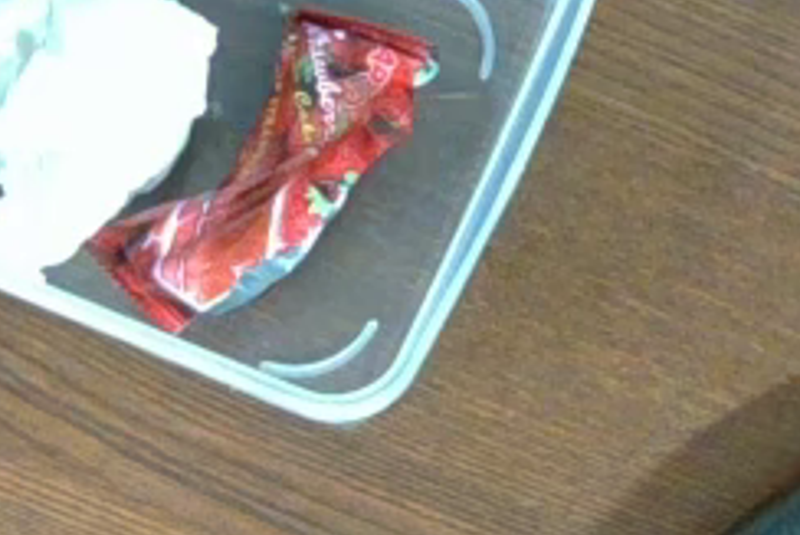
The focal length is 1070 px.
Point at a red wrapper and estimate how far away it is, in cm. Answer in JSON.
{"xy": [195, 254], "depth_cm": 29.9}
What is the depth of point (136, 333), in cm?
32.6
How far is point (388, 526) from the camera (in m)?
0.32
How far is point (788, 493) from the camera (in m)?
0.33
